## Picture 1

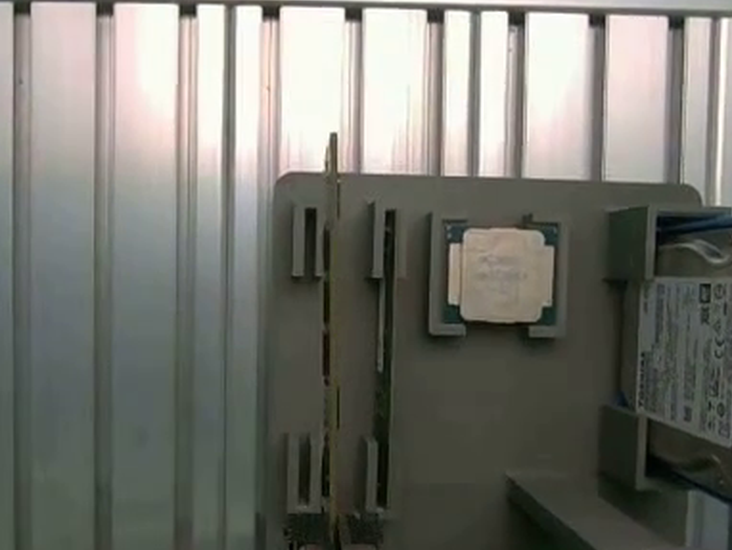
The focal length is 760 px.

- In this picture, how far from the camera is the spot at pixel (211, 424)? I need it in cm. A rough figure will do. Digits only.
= 36
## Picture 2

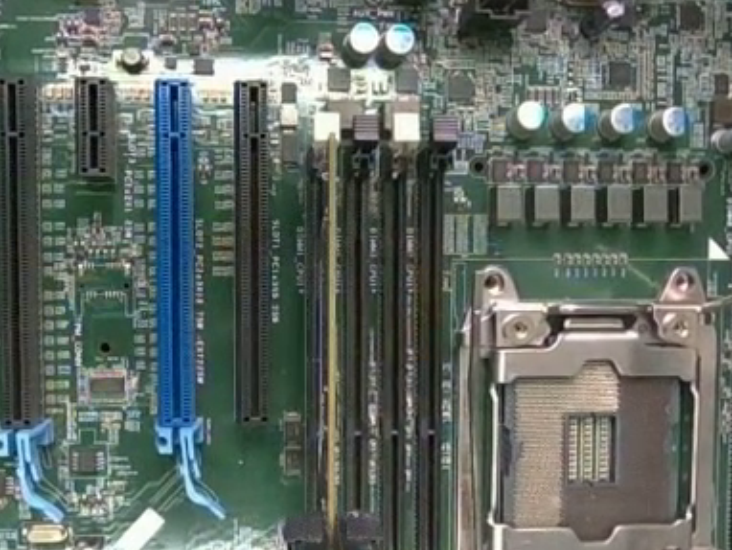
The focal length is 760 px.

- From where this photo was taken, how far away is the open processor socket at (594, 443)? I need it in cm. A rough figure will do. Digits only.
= 22
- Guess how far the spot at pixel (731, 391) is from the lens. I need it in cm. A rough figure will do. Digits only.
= 23
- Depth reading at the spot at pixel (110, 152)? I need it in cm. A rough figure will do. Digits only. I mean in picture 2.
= 19
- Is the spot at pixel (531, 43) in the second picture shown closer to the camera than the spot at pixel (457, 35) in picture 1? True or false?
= true
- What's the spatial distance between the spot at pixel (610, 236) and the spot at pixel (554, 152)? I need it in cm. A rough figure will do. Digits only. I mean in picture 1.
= 5
